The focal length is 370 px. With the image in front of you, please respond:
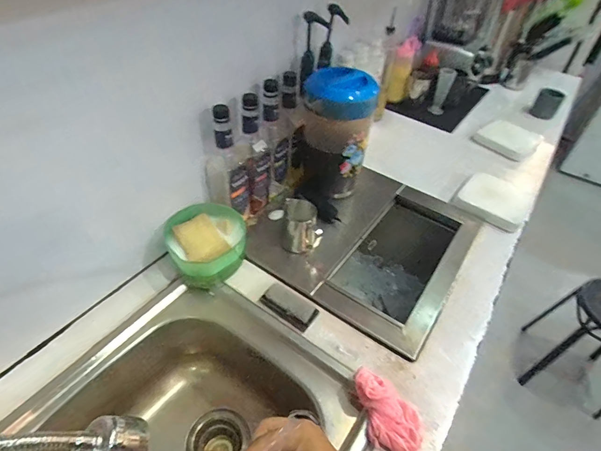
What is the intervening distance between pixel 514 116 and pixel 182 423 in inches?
53.01

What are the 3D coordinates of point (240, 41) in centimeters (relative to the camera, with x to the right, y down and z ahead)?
(-12.3, -37.7, 75.9)

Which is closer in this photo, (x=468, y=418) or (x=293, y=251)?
(x=293, y=251)

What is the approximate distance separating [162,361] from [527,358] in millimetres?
1721

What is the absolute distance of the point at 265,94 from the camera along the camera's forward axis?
75.3 centimetres

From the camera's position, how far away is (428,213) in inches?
34.99

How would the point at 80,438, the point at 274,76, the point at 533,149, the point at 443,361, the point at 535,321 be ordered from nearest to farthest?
the point at 80,438
the point at 443,361
the point at 274,76
the point at 533,149
the point at 535,321

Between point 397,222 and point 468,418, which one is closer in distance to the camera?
point 397,222

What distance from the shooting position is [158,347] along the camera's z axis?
66.5cm

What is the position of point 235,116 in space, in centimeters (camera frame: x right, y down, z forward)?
(-12.8, -21.5, 72.9)

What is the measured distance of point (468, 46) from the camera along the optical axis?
1.242 m

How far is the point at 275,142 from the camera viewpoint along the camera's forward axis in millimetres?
791

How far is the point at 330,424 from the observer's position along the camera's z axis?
555 millimetres

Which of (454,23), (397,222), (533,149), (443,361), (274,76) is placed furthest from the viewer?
(454,23)

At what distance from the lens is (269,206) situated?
0.880m

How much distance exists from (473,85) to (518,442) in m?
1.473

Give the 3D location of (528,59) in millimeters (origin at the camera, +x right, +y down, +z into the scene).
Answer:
(807, -586, 1304)

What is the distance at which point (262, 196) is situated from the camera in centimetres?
85.3

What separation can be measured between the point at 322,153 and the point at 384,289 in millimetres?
446

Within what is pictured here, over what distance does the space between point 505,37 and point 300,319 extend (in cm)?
149.4

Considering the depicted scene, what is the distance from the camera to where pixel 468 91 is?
51.58 inches

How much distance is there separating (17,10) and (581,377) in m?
1.958
